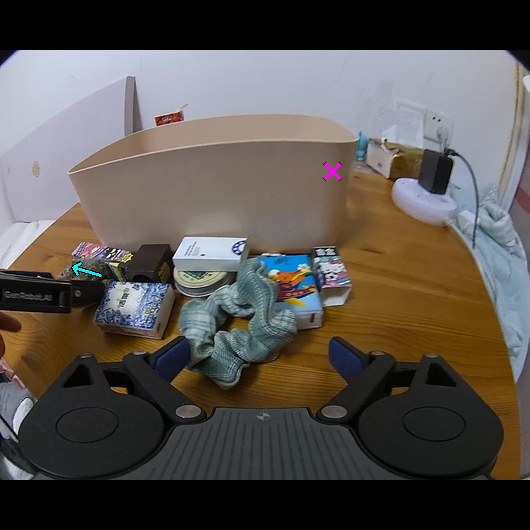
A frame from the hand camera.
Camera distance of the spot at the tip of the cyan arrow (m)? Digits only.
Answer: 0.197
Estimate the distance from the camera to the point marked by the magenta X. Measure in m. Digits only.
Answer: 0.172
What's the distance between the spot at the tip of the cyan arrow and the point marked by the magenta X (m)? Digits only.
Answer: 0.258
